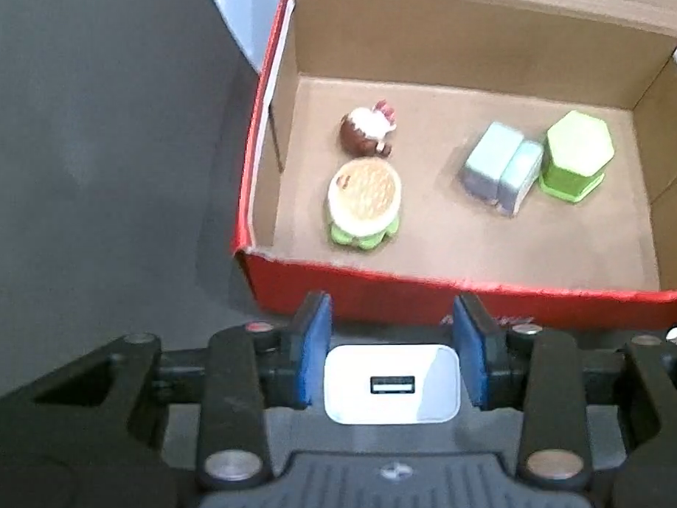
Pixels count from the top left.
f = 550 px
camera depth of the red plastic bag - not in this picture
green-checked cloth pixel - not found
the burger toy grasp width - 52 millimetres
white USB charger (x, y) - column 392, row 381
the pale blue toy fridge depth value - 394 millimetres
